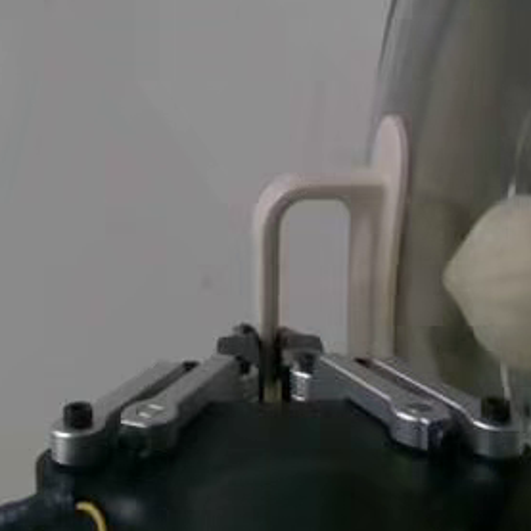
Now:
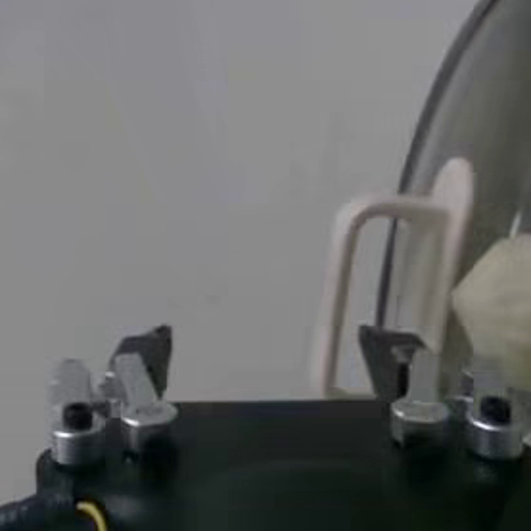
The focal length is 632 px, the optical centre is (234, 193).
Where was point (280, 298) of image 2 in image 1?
[284, 269]
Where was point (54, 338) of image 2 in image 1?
[55, 330]
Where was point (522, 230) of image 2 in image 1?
[521, 192]
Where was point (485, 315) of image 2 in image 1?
[483, 292]
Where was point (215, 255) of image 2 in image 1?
[211, 231]
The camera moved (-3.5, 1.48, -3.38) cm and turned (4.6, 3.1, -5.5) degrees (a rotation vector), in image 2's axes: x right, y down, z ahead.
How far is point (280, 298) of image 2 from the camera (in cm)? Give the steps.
Match in image 1: (284, 269)
Lens distortion: small
Corrected for the turn = (284, 269) rotated by (-4.6, -3.1, 5.5) degrees = (240, 324)
Disparity in x = 240 − 280 = -40 px
Pixels from centre = 240 − 234 = 6 px
Depth = (focal length × move right − pixels from centre × move ahead) ÷ disparity = (632 × (-3.5) − 6 × (-3.38)) ÷ (-40) = (-2212 − (-20.28)) ÷ (-40) = -2191.72 ÷ (-40) = 54.8 cm
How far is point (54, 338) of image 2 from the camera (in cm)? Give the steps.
Match in image 1: (55, 330)
Lens distortion: small
Corrected for the turn = (55, 330) rotated by (-4.6, -3.1, 5.5) degrees = (-2, 367)
Disparity in x = -2 − 54 = -56 px
Pixels from centre = -2 − 234 = -236 px
Depth = (focal length × move right − pixels from centre × move ahead) ÷ disparity = (632 × (-3.5) − (-236) × (-3.38)) ÷ (-56) = (-2212 − 797.68) ÷ (-56) = -3009.68 ÷ (-56) = 53.7 cm
